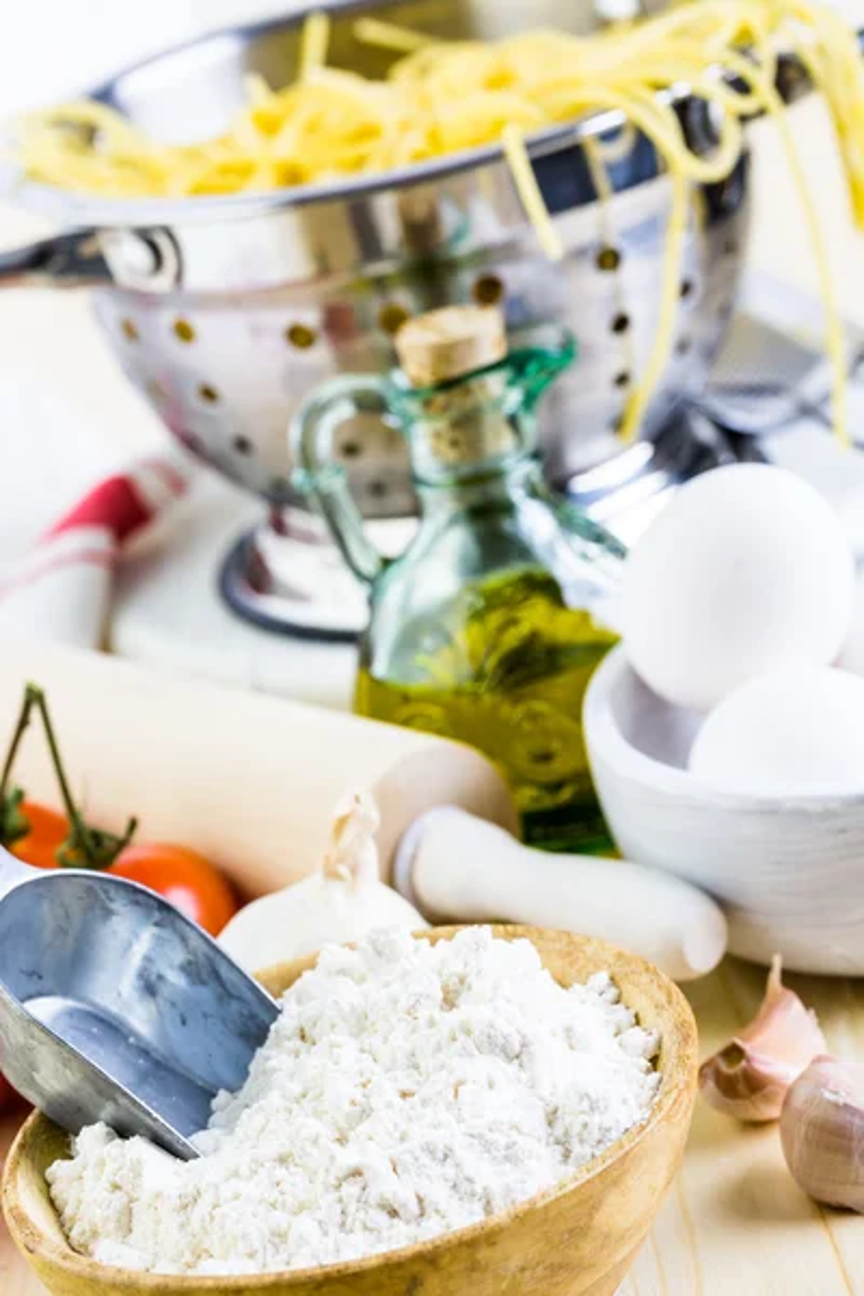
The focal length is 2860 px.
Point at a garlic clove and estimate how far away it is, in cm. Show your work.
Pixel: (763, 1057)
Opposite edges: (726, 1113), (798, 996)
Size in pixels = √((798 − 726)² + (1113 − 996)²) = 137 px
Real size ≈ 3.0 cm
Distance = focal length × real size / size in pixels = 2860 × 3.0 / 137 = 62.6 cm
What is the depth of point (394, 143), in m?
0.829
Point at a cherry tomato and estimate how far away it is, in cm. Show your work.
Pixel: (180, 882)
Opposite edges: (124, 852), (234, 912)
Size in pixels = √((234 − 124)² + (912 − 852)²) = 125 px
Real size ≈ 3.2 cm
Distance = focal length × real size / size in pixels = 2860 × 3.2 / 125 = 73.2 cm
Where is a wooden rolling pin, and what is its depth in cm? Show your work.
Pixel: (558, 893)
Opposite edges: (398, 849), (722, 940)
Size in pixels = √((722 − 398)² + (940 − 849)²) = 337 px
Real size ≈ 8.0 cm
Distance = focal length × real size / size in pixels = 2860 × 8.0 / 337 = 67.9 cm
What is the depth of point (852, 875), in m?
0.631
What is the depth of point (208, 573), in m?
0.957
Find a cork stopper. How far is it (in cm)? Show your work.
Pixel: (450, 344)
Opposite edges: (400, 357), (504, 327)
Size in pixels = √((504 − 400)² + (357 − 327)²) = 108 px
Real size ≈ 2.7 cm
Distance = focal length × real size / size in pixels = 2860 × 2.7 / 108 = 71.5 cm
